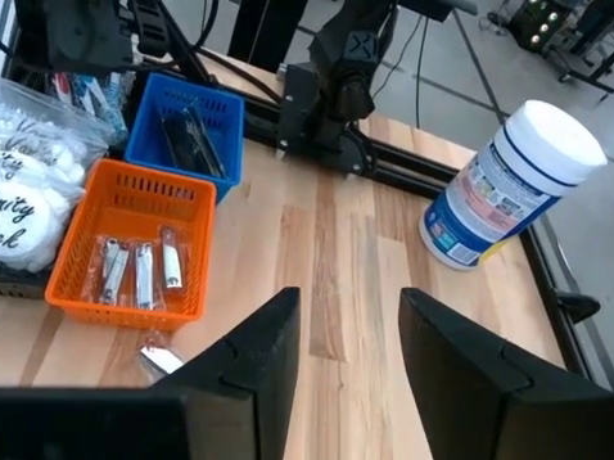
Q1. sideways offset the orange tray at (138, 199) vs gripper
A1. 0.184 m left

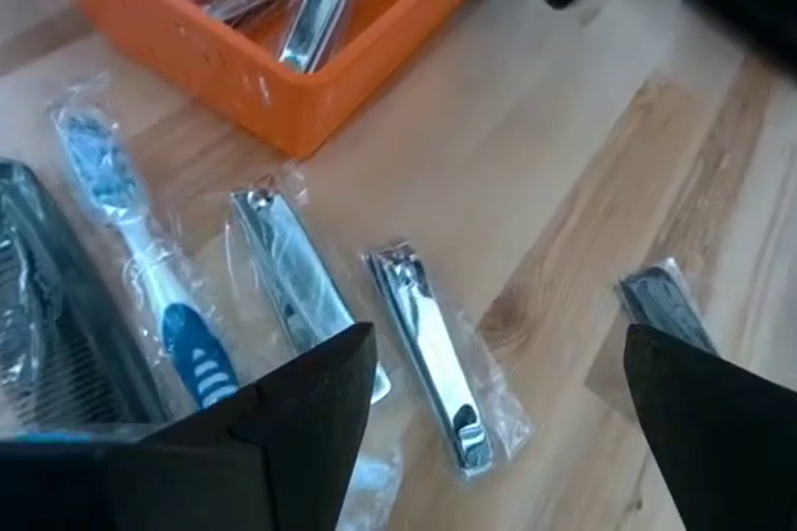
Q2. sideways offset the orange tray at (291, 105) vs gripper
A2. 0.060 m left

